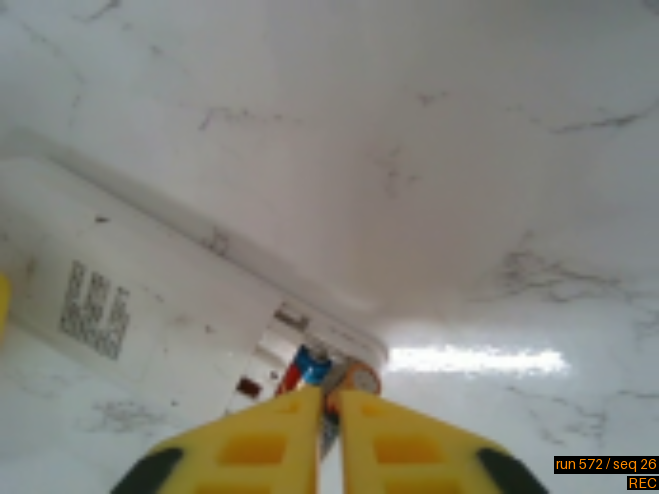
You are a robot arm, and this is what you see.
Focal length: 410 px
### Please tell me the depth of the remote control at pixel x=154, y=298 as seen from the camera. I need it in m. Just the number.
0.111

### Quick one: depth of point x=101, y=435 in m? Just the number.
0.157

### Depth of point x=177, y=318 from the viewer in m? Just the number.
0.111

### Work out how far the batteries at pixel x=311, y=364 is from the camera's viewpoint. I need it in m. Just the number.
0.111

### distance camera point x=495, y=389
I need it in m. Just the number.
0.114

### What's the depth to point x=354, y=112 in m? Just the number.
0.102

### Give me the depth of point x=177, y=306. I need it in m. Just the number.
0.111

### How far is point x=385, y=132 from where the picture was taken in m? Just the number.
0.101

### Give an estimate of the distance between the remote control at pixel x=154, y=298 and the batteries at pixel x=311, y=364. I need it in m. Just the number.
0.047

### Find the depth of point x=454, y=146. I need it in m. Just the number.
0.099

